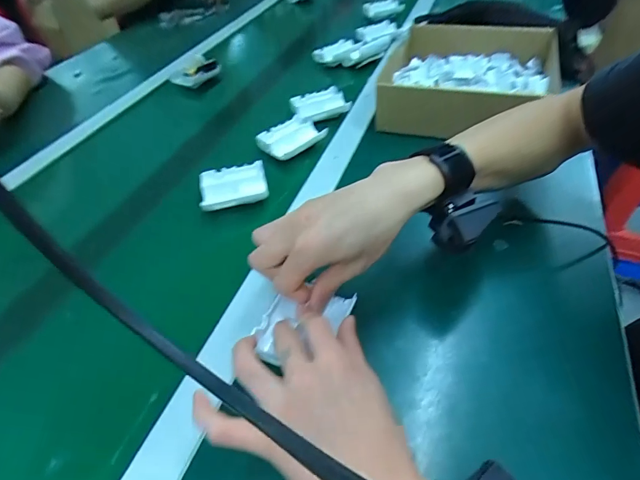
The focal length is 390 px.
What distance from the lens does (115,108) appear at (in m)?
0.78

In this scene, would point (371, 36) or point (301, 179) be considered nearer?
point (301, 179)

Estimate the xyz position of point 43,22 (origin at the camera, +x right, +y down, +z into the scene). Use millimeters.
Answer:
(-1480, -1164, 2097)

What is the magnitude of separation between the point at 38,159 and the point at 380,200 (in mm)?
756

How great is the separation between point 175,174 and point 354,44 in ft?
1.35

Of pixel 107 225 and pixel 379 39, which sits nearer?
pixel 107 225

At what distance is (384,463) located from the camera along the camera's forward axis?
0.24 meters

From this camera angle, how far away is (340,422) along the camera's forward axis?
245 mm

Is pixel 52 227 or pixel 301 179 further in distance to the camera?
pixel 52 227

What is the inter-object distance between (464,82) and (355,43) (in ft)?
0.80

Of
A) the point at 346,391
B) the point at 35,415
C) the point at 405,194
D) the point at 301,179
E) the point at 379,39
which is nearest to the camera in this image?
the point at 346,391

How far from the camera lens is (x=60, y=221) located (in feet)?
3.33

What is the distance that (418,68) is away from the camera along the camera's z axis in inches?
24.53

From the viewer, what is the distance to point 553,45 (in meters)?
0.61

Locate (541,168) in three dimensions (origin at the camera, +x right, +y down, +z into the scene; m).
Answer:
(0.214, -0.069, 0.380)

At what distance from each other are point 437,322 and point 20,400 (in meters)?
0.38

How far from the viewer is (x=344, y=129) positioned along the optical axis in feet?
1.89

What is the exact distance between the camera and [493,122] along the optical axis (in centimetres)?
37.8

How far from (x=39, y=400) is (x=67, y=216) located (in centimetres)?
80.9

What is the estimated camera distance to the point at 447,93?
488 millimetres

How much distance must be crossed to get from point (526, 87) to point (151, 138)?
74.2 centimetres

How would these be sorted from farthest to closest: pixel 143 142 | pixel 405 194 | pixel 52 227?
pixel 52 227 > pixel 143 142 > pixel 405 194

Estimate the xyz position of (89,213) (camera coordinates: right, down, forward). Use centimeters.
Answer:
(-60.6, -6.9, 103.0)
